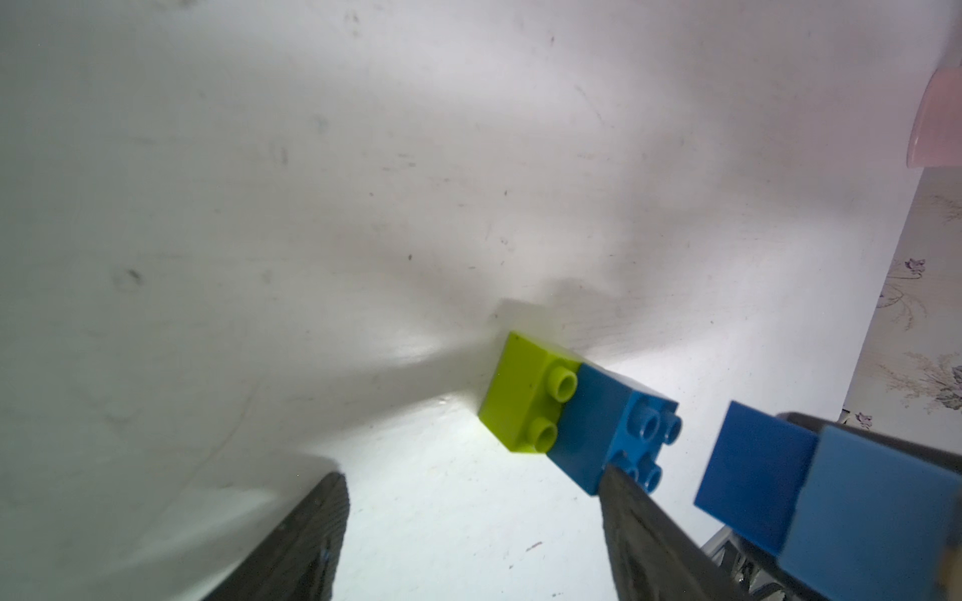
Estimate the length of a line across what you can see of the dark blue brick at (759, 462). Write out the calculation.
True span: about 3.1 cm
Edges: (735, 530), (776, 417)
Span in pixels = sqrt((776 - 735)^2 + (530 - 417)^2) = 120 px
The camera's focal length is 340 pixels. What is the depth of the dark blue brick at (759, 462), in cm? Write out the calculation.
Distance from the camera = focal length * true span / span in pixels = 340 * 3.1 / 120 = 8.8 cm
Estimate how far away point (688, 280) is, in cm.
16.5
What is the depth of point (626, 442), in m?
0.10
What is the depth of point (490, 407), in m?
0.12
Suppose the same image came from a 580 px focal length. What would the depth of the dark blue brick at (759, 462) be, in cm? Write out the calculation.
Distance from the camera = focal length * true span / span in pixels = 580 * 3.1 / 120 = 15.0 cm
